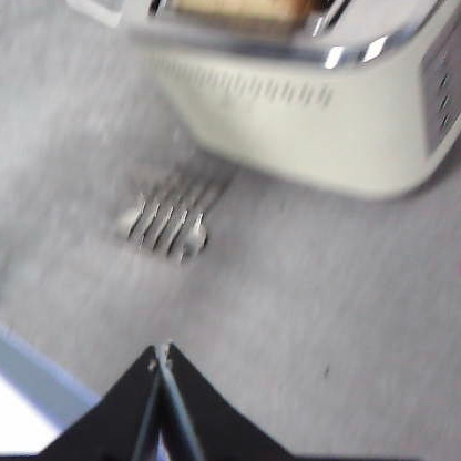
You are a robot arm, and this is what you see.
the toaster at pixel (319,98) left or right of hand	Right
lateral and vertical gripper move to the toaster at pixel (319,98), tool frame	Right 10.3 centimetres, up 5.3 centimetres
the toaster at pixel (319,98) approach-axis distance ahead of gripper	24.3 centimetres
